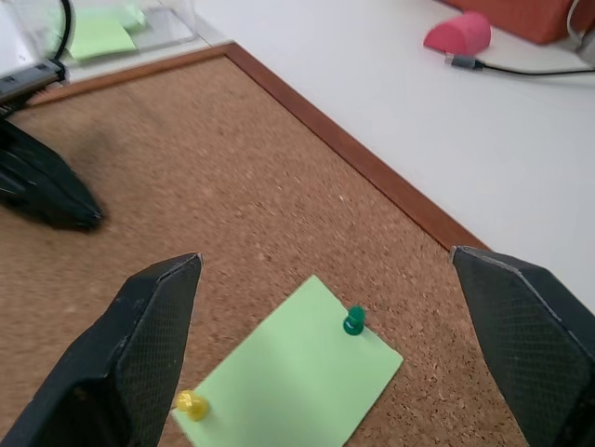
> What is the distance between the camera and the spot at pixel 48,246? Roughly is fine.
17 centimetres
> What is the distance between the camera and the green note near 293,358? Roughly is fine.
14 centimetres
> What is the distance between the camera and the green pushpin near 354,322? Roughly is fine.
15 centimetres
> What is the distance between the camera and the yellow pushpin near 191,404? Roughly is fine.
12 centimetres
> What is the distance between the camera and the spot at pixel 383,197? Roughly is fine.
20 centimetres
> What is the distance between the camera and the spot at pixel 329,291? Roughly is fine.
16 centimetres
